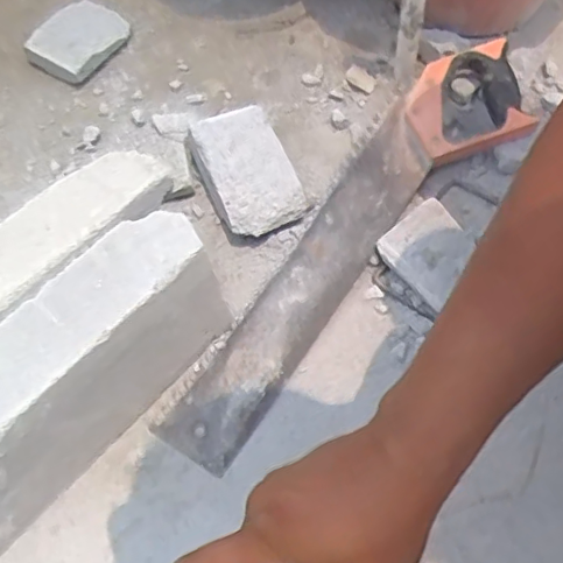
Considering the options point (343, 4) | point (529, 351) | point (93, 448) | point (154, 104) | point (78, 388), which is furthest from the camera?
point (343, 4)

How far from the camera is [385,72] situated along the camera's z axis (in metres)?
0.708

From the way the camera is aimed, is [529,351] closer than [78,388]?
Yes

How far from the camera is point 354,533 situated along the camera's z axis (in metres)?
0.282

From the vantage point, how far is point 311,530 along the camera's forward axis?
282 millimetres

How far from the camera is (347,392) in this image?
0.548 metres

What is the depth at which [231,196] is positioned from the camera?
60.6 centimetres

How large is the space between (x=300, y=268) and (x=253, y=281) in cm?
4.7

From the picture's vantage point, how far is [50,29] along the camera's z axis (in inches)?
28.89

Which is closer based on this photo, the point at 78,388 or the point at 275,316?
the point at 78,388

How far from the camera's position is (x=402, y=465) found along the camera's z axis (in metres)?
0.288

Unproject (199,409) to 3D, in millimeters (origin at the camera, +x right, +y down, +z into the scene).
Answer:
(-67, 106, 542)

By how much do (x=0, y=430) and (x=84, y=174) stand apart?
21.8 centimetres

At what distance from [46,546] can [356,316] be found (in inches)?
12.04

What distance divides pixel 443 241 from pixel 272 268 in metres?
0.161

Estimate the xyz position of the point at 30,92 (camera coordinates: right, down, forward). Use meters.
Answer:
(-0.277, -0.209, 0.725)

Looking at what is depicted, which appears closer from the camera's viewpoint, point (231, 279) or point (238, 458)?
point (238, 458)

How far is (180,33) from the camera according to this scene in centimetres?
76.4

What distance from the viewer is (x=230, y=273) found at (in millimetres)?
609

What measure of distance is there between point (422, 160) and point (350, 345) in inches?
8.09

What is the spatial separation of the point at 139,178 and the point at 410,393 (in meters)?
0.310

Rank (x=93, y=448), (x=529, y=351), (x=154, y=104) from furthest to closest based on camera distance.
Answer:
1. (x=154, y=104)
2. (x=93, y=448)
3. (x=529, y=351)

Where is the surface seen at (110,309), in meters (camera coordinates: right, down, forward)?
(-0.122, 0.020, 0.468)
